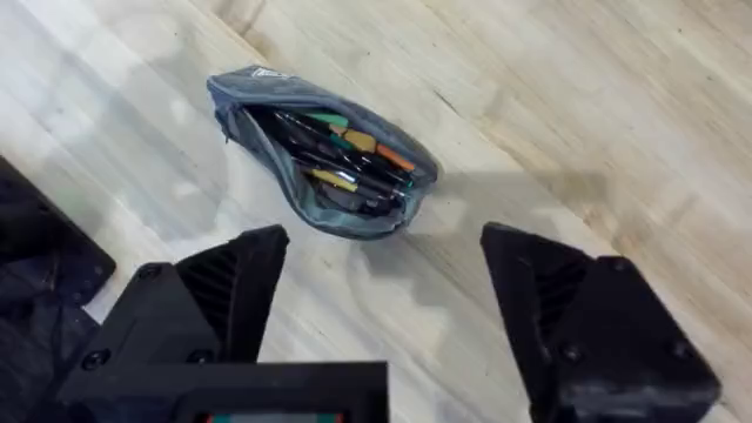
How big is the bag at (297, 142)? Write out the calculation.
True size: about 22.2 cm
Endpoints: (208, 88), (415, 213)
Size in the image = sqrt((415 - 208)^2 + (213 - 88)^2) = 242 px
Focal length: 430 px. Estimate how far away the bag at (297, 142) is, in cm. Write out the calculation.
Distance = focal length * true size / size in the image = 430 * 22.2 / 242 = 39.4 cm
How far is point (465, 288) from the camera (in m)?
0.448
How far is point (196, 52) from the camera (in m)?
0.465
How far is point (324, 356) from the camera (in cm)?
47.2
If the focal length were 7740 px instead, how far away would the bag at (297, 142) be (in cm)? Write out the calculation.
Distance = focal length * true size / size in the image = 7740 * 22.2 / 242 = 710.0 cm
